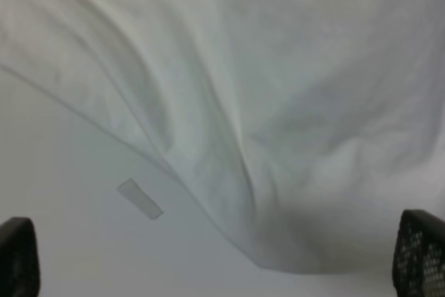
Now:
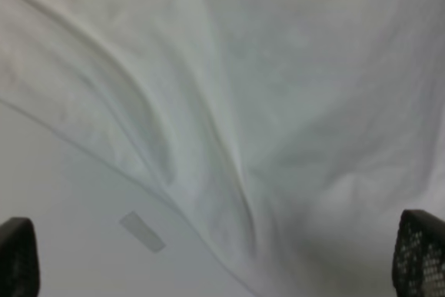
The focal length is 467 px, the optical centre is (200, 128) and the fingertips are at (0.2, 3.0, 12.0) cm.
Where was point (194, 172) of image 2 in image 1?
[193, 138]
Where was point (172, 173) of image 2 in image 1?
[170, 139]
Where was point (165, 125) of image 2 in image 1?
[163, 89]
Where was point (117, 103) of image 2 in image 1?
[113, 66]
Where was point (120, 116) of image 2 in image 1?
[116, 79]
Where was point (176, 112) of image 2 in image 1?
[174, 76]
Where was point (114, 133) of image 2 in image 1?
[111, 97]
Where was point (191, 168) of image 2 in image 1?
[190, 133]
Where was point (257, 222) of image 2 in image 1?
[256, 189]
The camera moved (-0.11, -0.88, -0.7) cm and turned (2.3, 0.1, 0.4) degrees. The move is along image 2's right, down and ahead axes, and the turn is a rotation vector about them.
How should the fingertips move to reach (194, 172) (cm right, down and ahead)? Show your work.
Match in image 1: (193, 138)
Lens distortion: small
Without the rotation = (193, 138) rotated by (-2.3, -0.1, -0.4) degrees = (192, 157)
Parallax in y = 157 − 172 = -15 px
Pixels from centre = 157 − 128 = 29 px
Depth = (focal length × move down − pixels from centre × move ahead) ÷ parallax = (467 × (-0.88) − 29 × (-0.7)) ÷ (-15) = (-410.96 − (-20.3)) ÷ (-15) = -390.66 ÷ (-15) = 26.0 cm
Right of the camera = (x − centre x) × depth ÷ focal length = (194 − 200) × 26.0 ÷ 467 = -0.3 cm
Down from the camera = (y − centre y) × depth ÷ focal length = (172 − 128) × 26.0 ÷ 467 = 2.4 cm
Offset = (right, down, depth) − fingertips = (-0.3, 2.4, 26.0) − (0.2, 3.0, 12.0) = (-0.5, -0.6, 14.0) cm
Between the fingers? no
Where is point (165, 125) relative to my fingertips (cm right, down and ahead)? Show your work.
Match in image 1: (163, 89)
Lens distortion: small
Without the rotation = (163, 89) rotated by (-2.3, -0.1, -0.4) degrees = (162, 108)
Parallax in y = 108 − 125 = -17 px
Pixels from centre = 108 − 128 = -20 px
Depth = (focal length × move down − pixels from centre × move ahead) ÷ parallax = (467 × (-0.88) − (-20) × (-0.7)) ÷ (-17) = (-410.96 − 14) ÷ (-17) = -424.96 ÷ (-17) = 25.0 cm
Right of the camera = (x − centre x) × depth ÷ focal length = (165 − 200) × 25.0 ÷ 467 = -1.9 cm
Down from the camera = (y − centre y) × depth ÷ focal length = (125 − 128) × 25.0 ÷ 467 = -0.2 cm
Offset = (right, down, depth) − fingertips = (-1.9, -0.2, 25.0) − (0.2, 3.0, 12.0) = (-2.1, -3.2, 13.0) cm
Between the fingers? no
